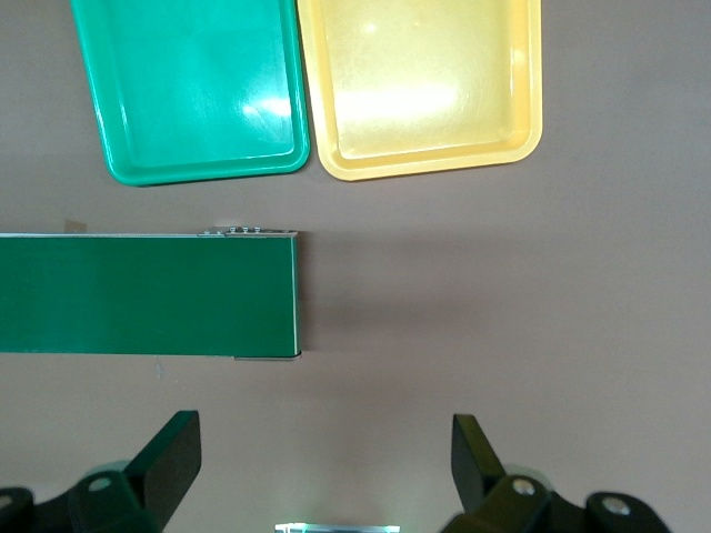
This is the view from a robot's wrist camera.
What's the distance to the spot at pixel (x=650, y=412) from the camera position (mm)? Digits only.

612

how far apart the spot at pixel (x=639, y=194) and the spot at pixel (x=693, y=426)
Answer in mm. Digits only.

356

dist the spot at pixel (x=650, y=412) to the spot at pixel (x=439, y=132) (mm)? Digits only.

500

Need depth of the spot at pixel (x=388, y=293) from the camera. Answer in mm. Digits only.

579

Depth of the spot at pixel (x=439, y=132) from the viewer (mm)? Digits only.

528

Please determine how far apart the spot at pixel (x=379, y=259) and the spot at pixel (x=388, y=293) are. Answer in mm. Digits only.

49

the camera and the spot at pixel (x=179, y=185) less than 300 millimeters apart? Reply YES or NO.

NO.

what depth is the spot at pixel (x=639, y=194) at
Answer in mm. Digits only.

538

